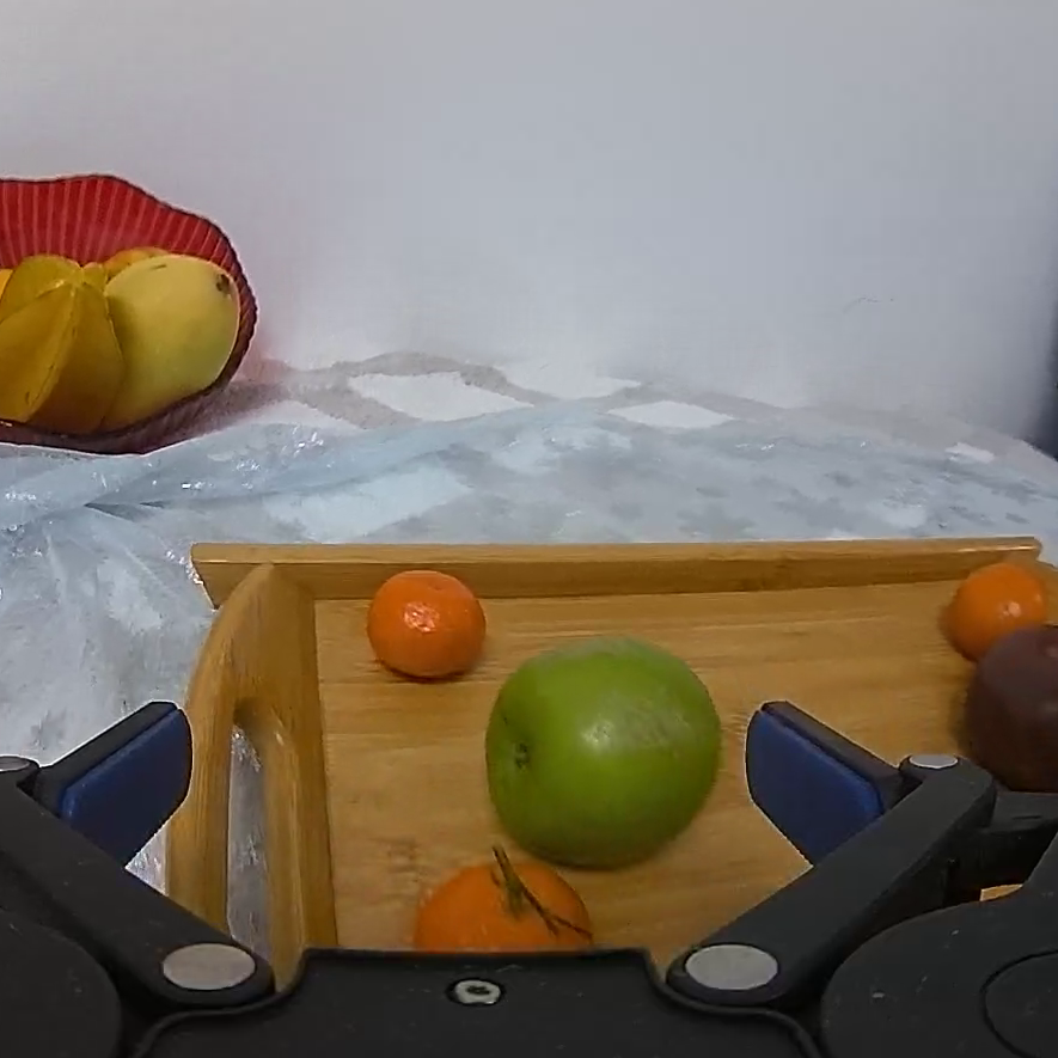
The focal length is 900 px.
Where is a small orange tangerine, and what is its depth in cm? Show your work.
Location: (427, 622)
Endpoints: (366, 626), (487, 626)
Size in pixels = 487 - 366 = 121 px
Real size ≈ 3.8 cm
Distance from the camera = focal length · real size / size in pixels = 900 · 3.8 / 121 = 28.3 cm
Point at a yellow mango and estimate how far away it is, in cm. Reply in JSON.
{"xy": [170, 332], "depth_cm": 42.3}
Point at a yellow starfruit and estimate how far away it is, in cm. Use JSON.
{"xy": [44, 350], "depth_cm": 37.5}
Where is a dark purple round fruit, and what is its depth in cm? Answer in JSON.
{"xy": [1051, 705], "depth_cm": 23.8}
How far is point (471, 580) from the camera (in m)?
0.321
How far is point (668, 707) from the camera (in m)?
0.207
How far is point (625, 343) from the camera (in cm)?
67.3
